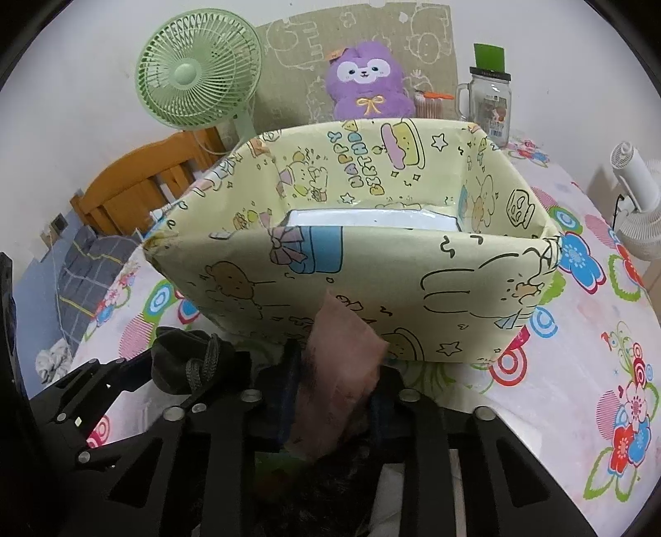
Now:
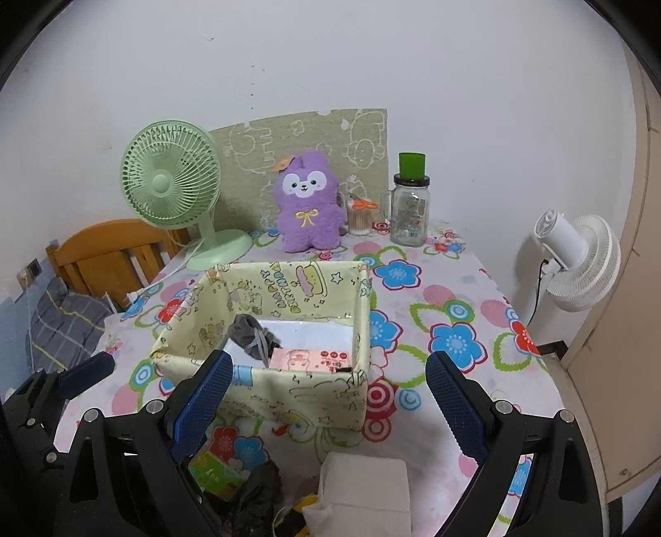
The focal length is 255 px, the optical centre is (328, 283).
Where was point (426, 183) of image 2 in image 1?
[508, 78]
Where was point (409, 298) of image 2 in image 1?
hidden
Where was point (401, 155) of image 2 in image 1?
[476, 46]
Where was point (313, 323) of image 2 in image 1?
[400, 211]
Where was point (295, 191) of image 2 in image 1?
[354, 77]
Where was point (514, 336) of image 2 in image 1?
[622, 261]
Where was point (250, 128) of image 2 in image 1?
[290, 23]
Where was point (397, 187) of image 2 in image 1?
[474, 78]
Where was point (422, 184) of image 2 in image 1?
[504, 78]
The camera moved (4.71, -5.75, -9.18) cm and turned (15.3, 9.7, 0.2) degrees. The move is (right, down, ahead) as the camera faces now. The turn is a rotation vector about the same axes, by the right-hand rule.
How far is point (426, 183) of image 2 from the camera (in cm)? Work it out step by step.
Match in image 1: (508, 78)
Lens distortion: too large to triangulate
Estimated depth ≈ 43.2 cm
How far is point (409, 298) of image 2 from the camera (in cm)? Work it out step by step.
Match in image 1: hidden, so can't triangulate
Estimated depth ≈ 37.3 cm
